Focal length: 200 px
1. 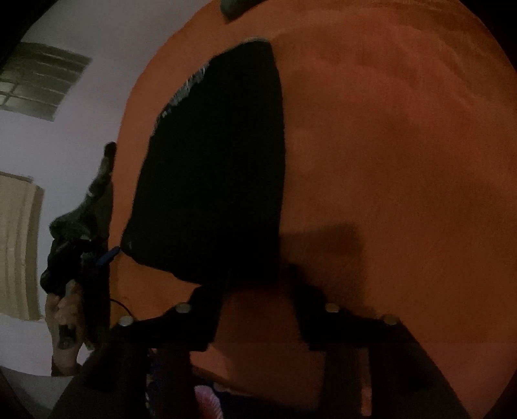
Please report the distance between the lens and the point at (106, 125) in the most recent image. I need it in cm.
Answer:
83.3 cm
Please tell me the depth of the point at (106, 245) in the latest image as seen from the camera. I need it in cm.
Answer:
51.2 cm
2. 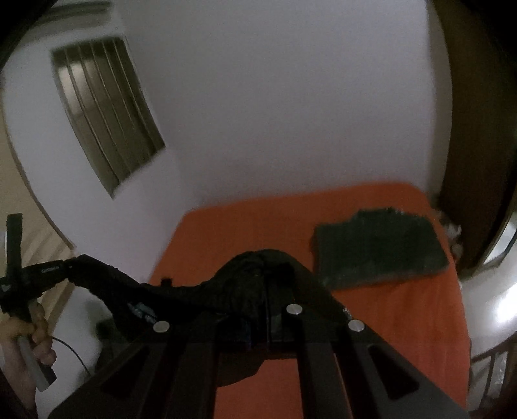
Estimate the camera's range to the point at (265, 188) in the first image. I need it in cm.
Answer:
13.9 cm
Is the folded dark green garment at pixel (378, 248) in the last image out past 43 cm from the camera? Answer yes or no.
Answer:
Yes
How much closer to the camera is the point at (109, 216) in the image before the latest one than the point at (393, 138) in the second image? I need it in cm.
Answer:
38.4 cm
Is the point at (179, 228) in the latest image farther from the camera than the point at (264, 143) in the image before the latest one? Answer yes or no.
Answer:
Yes
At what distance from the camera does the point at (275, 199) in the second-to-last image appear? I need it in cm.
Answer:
13.9 cm
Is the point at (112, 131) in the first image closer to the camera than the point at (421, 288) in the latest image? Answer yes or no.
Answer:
No
